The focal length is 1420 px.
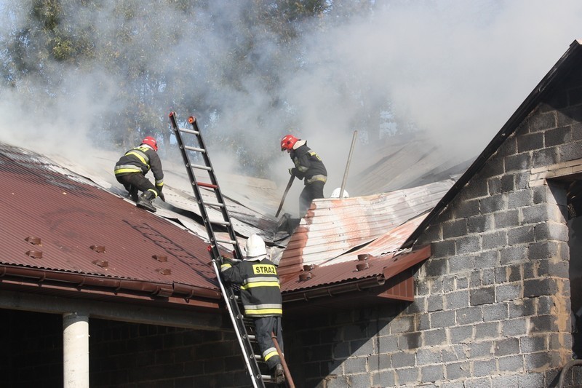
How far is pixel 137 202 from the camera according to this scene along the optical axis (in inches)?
698

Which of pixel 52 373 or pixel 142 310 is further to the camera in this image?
pixel 52 373

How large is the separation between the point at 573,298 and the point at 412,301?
13.4 feet

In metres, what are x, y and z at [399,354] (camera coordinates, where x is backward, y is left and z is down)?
(-13.97, -1.07, 1.59)

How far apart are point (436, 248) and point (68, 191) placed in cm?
501

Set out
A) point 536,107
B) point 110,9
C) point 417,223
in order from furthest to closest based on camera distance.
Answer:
point 110,9, point 417,223, point 536,107

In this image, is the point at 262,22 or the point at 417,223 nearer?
the point at 417,223

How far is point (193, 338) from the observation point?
16.0m

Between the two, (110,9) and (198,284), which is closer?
(198,284)

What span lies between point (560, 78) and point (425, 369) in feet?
10.0

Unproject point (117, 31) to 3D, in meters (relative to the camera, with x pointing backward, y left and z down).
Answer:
(-35.01, 4.29, -4.01)

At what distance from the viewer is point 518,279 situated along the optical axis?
12.9 meters

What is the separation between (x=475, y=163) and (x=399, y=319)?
5.82ft

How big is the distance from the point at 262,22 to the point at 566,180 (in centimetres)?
2436

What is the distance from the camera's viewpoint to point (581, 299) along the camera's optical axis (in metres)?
17.3

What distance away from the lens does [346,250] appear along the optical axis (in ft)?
52.2

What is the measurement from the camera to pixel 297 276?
15.2m

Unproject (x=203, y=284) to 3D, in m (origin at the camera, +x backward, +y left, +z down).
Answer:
(-13.79, 0.85, 0.89)

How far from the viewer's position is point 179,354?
52.8ft

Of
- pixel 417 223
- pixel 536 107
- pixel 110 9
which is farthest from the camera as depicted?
pixel 110 9

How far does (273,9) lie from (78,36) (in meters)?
5.20

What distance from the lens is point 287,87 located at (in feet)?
117

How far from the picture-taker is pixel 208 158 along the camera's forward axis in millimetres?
15014
